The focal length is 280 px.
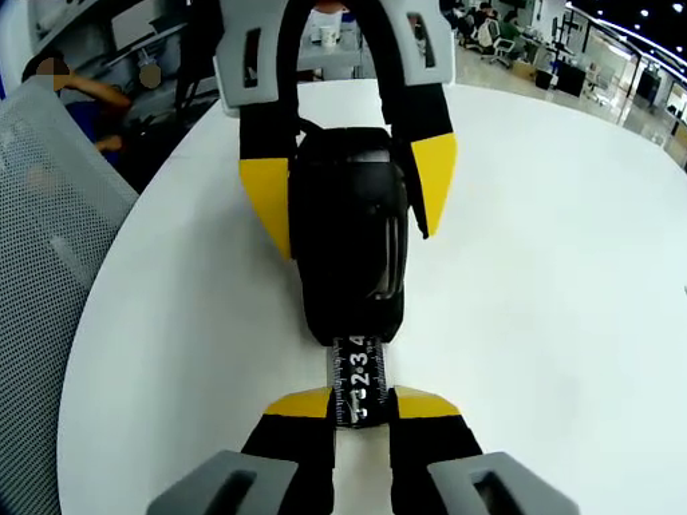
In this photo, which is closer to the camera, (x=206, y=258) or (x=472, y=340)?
(x=472, y=340)

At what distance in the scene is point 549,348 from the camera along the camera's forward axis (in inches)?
4.99

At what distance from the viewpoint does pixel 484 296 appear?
15.3cm

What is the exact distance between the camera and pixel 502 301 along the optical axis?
0.490 feet

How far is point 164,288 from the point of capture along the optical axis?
0.547 ft

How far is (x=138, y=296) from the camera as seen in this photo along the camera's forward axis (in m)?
0.163

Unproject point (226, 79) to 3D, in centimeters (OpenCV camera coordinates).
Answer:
(-4.8, -7.1, 9.1)

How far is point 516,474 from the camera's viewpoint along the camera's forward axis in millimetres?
43

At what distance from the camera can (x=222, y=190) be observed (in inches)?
9.01

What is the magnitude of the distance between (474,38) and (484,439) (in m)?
5.754

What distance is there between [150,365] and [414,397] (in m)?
0.147

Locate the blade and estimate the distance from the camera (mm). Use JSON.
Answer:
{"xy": [355, 376], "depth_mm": 118}

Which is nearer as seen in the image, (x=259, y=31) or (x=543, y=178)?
(x=259, y=31)

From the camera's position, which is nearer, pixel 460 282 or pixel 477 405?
pixel 477 405

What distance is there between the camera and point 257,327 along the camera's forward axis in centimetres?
14.9

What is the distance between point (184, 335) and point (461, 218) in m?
0.201

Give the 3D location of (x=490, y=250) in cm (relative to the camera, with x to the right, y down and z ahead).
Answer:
(9.9, -0.4, 17.3)

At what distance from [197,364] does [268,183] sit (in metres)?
0.105
